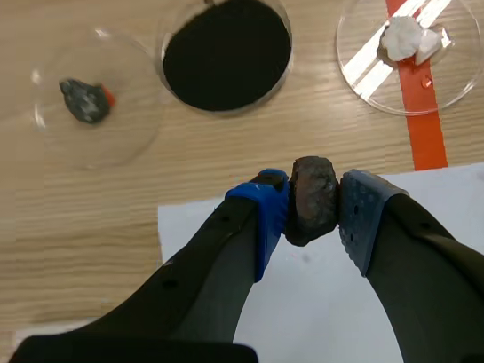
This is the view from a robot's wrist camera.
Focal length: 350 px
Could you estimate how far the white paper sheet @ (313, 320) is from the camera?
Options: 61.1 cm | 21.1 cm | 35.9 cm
21.1 cm
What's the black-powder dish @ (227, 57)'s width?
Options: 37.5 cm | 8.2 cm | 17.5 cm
8.2 cm
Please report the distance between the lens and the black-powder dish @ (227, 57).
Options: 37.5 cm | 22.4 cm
22.4 cm
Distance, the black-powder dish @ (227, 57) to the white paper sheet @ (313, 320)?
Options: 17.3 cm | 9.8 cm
17.3 cm
